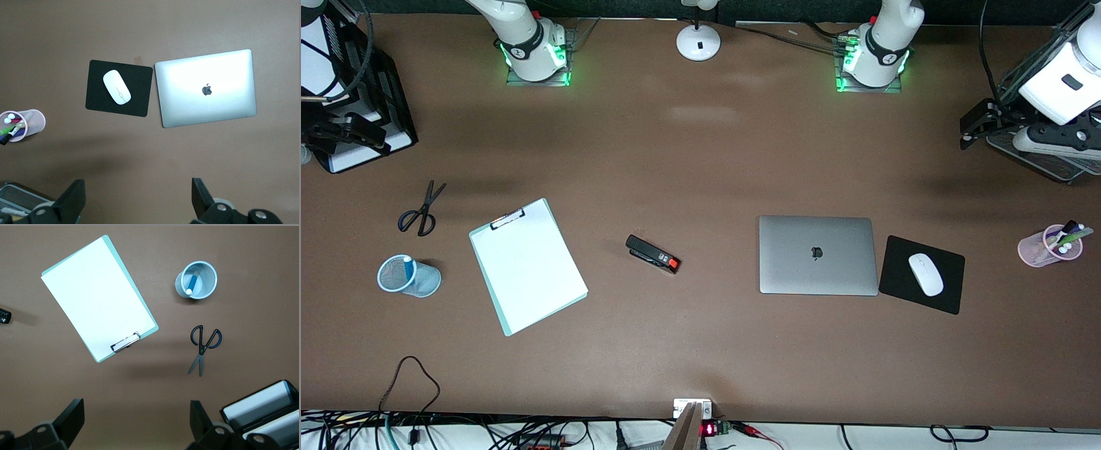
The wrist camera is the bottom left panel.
What's the 3D distance point x=144, y=298 to the blue marker at x=191, y=283? -> About 15.0 centimetres apart.
What's the depth of point x=151, y=367 in this frame? -> Somewhere near 57.4 centimetres.
How far does point x=126, y=310 sit from point x=82, y=335? -> roughly 15.6 centimetres
how far apart point x=277, y=413 and point x=151, y=367 -> They're about 37.6 centimetres apart.
